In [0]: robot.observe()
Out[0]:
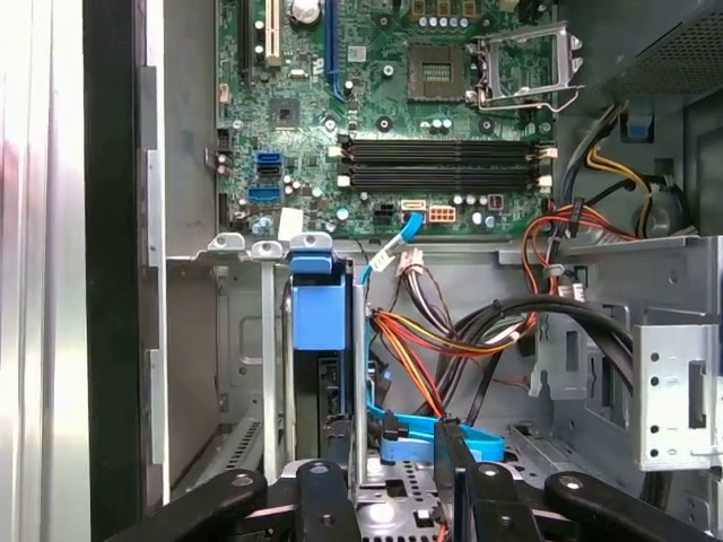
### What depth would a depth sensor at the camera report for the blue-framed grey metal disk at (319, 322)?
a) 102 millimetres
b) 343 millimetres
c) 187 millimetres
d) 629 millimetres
c)

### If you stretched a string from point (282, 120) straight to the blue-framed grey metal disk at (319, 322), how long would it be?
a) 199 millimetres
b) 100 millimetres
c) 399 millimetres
a)

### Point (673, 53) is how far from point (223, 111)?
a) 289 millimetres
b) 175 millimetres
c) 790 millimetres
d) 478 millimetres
a)

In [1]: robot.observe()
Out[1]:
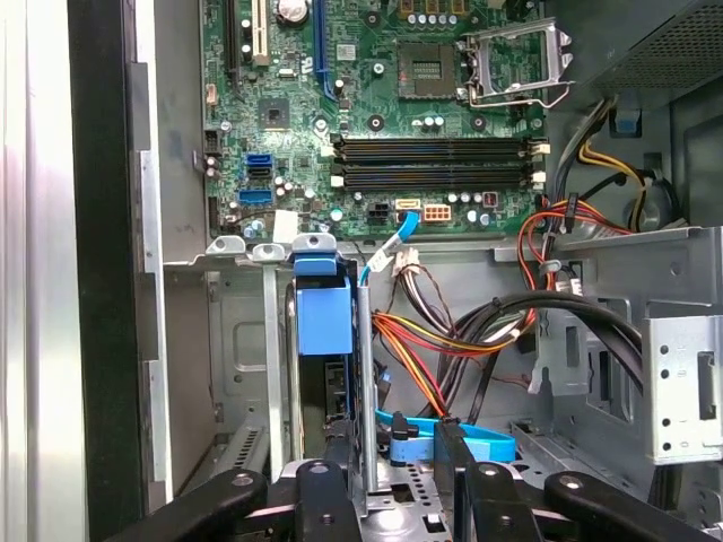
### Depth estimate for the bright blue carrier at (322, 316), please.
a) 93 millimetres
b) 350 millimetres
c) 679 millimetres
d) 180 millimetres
d)

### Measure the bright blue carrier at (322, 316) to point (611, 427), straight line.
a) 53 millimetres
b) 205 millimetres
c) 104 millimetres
b)

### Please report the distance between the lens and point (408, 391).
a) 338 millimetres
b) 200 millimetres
a)

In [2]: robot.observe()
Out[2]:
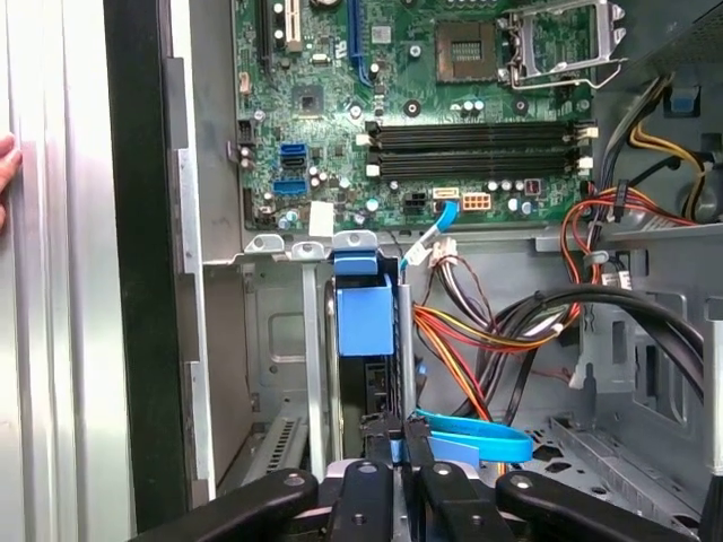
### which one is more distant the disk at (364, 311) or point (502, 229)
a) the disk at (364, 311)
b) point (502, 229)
b)

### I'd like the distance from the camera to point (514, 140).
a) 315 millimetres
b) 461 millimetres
a)

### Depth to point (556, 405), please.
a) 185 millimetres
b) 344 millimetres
b)

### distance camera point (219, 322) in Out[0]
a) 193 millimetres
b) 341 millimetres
b)

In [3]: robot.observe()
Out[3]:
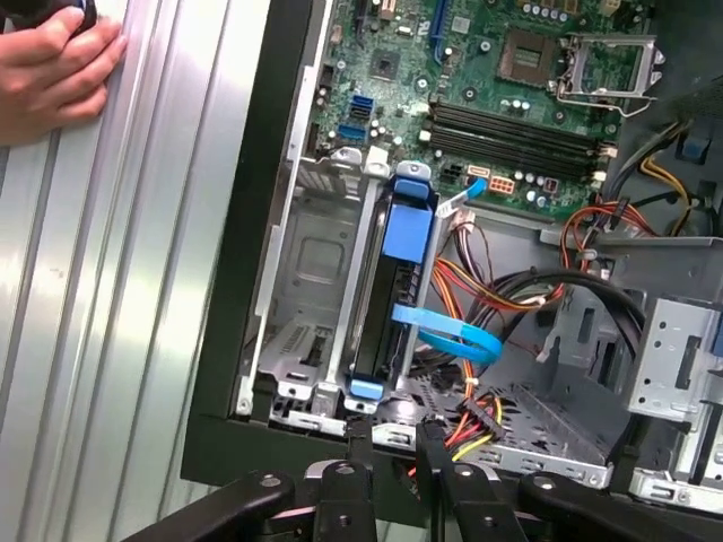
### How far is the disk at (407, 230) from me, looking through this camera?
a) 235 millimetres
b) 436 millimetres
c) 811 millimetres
a)

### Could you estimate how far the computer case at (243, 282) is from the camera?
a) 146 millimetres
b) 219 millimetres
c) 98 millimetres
b)

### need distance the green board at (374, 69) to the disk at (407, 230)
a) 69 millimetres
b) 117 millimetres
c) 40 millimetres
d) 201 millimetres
d)

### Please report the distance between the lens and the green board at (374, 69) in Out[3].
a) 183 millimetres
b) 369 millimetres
b)

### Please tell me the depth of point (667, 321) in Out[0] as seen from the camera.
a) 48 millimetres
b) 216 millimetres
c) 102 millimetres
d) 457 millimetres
b)

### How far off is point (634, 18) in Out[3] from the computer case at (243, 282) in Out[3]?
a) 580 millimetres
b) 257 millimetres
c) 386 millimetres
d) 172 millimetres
c)

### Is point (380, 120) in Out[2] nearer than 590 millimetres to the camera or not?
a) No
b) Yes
b)

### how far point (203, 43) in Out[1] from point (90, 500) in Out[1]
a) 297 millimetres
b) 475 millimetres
a)

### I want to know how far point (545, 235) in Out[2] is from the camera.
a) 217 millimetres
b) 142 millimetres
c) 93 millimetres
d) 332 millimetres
d)

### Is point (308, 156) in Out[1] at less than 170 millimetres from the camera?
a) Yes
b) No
b)

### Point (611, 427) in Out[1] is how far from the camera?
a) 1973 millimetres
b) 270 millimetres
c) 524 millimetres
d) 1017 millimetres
b)

